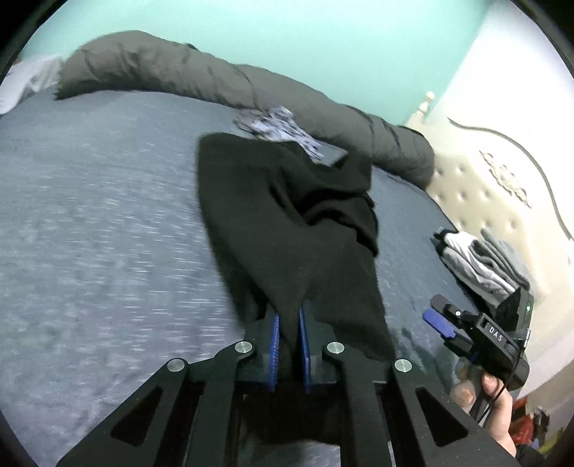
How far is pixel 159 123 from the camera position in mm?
393

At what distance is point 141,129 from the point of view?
35.4 cm

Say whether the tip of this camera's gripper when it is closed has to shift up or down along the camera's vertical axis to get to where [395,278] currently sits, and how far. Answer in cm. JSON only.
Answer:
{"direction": "down", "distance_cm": 3.1}

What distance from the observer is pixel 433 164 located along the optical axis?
2.960 ft

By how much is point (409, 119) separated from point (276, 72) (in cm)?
85.0

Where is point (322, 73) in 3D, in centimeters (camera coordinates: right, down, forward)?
(17.5, -83.7, 83.1)

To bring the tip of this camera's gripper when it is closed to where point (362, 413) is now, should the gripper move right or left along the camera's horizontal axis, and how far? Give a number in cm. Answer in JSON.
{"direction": "right", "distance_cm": 2.1}

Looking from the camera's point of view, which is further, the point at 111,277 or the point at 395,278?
the point at 395,278

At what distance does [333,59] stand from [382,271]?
1.031m

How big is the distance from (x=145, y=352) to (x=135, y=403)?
13.6 centimetres

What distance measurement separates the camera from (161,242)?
22.4 cm

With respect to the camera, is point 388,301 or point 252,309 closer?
point 252,309

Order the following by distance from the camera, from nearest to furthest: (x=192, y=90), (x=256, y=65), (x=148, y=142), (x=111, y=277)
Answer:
(x=111, y=277), (x=148, y=142), (x=192, y=90), (x=256, y=65)

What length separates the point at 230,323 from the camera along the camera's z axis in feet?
0.675

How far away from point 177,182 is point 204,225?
0.315ft

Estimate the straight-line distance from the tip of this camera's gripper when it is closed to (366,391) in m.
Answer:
0.081

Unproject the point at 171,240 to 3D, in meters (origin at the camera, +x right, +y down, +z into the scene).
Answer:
(-0.135, -0.005, 0.233)

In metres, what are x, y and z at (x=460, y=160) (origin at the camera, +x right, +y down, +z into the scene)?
(0.867, -0.421, 0.787)

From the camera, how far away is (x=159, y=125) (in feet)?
1.280

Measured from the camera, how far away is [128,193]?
0.242 m

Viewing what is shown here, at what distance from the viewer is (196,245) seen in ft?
0.805

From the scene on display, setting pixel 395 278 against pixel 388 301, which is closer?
pixel 388 301

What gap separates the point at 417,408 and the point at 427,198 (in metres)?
1.127

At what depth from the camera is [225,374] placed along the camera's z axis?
0.063 meters

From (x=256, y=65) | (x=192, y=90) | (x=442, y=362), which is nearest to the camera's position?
(x=442, y=362)

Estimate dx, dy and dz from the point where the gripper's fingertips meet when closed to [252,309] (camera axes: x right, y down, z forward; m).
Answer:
(-0.036, 0.034, 0.097)

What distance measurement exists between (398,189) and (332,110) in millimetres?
425
